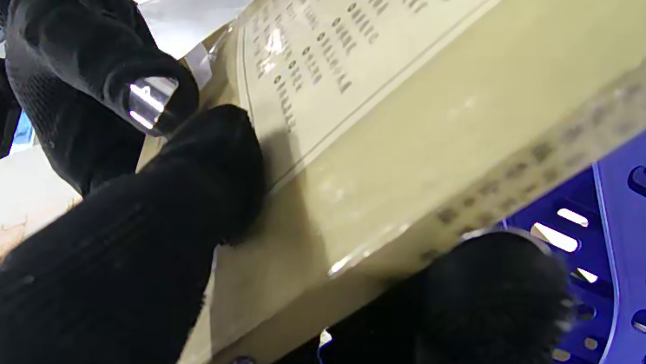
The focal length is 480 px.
How far apart, point to point, are the surface at (358, 226) and the surface at (211, 159) in m? Tell me briefly.
Best guess: 0.032 meters.
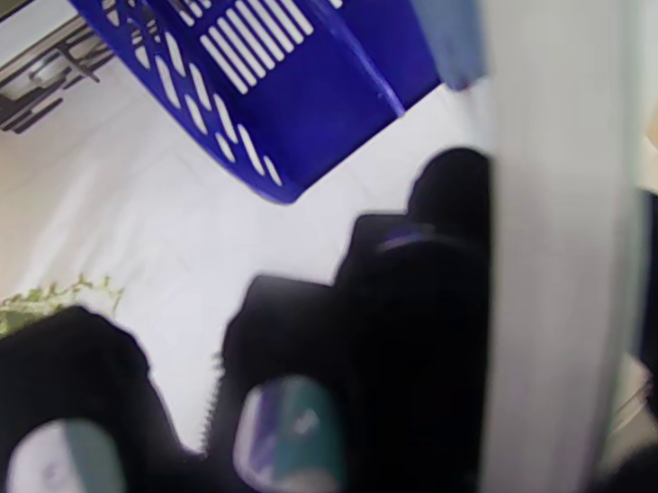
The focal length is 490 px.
How far apart, point to point, are the surface at (164, 218) and the surface at (163, 273) in m? Tell me briefly.
Best guess: 0.047 meters.
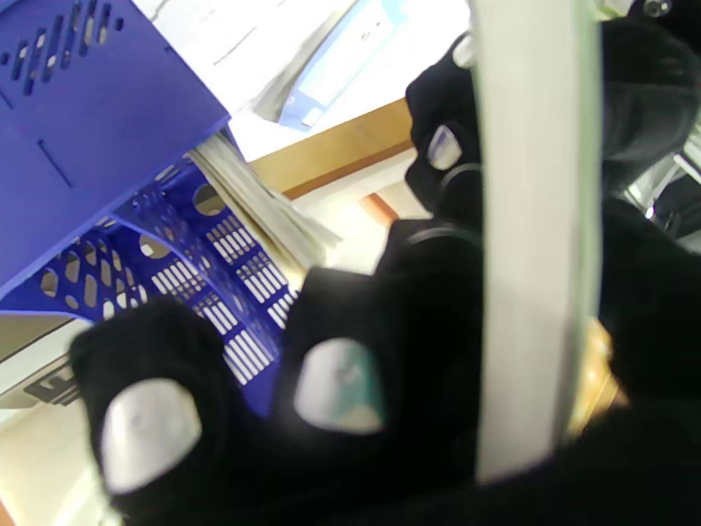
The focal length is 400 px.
How far apart, point to point, are the surface at (82, 54) and the surface at (686, 319) in m? Tell me briefly.
Best guess: 0.246 meters.
